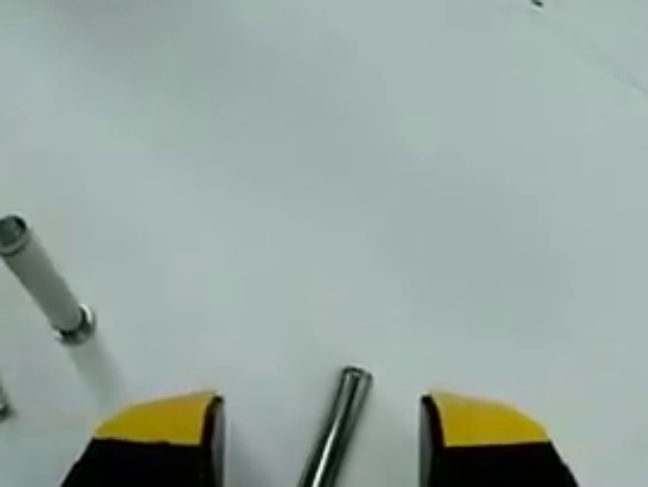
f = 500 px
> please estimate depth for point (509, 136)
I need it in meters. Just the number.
0.239
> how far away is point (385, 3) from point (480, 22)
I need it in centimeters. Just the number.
6.6
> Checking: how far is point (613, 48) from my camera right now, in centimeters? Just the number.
31.3
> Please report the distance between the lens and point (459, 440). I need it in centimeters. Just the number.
9.2
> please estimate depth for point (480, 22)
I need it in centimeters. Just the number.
30.4
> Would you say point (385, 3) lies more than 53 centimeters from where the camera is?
No
